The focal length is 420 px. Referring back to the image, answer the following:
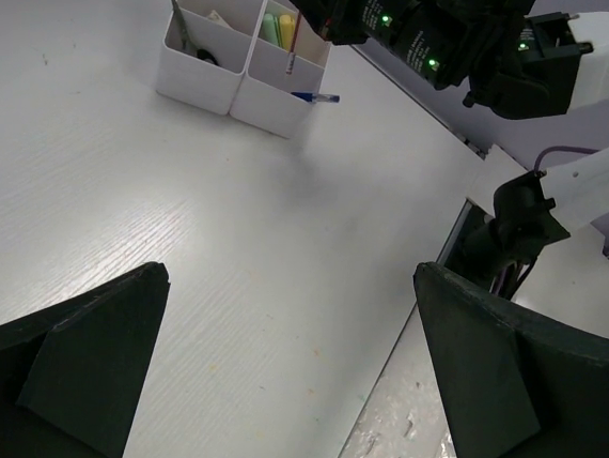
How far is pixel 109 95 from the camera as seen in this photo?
1.551ft

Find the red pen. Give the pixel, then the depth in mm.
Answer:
(292, 48), 513 mm

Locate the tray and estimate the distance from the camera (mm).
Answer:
(218, 69), 465 mm

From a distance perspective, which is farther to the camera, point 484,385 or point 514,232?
point 514,232

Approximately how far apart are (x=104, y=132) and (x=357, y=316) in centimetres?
34.1

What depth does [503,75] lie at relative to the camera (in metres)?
0.31

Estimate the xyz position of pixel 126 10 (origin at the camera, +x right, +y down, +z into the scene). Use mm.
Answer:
(-239, -293, 553)

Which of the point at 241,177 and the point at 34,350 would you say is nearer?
the point at 34,350

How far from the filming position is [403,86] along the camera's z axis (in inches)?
31.22

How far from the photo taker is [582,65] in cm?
31.3

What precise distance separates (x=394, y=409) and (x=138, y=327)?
0.37 m

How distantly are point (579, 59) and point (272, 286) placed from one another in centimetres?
33.2

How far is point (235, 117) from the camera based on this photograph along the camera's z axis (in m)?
0.53

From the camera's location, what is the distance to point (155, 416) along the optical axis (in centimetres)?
33.6

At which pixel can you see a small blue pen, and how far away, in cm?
(313,98), 50.4 cm

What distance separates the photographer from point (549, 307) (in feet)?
2.02

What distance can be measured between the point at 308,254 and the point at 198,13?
32.3cm

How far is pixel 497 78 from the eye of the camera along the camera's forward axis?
31.7 cm

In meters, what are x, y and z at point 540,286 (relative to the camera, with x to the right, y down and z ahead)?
(0.358, 0.087, 0.630)

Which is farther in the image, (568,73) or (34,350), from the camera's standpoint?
(568,73)
